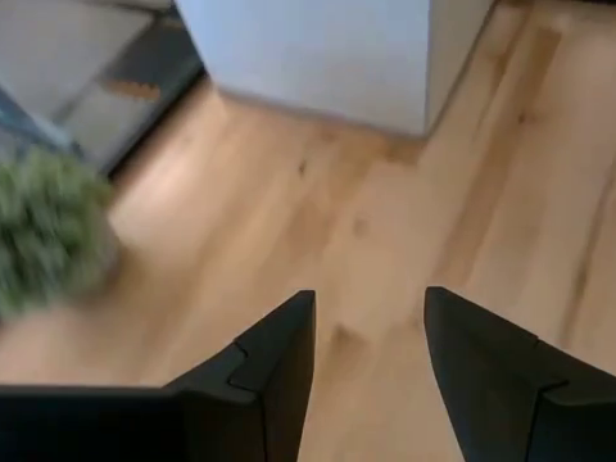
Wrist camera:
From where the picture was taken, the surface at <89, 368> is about 39 cm away.
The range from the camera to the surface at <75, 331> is 41 cm.
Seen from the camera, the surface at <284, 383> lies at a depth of 7 cm.
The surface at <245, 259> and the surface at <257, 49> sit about 23 cm from each other.
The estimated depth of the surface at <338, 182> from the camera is 45 cm.
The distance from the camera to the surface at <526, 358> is 7 cm.
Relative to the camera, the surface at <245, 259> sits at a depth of 42 cm.
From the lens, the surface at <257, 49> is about 45 cm away.
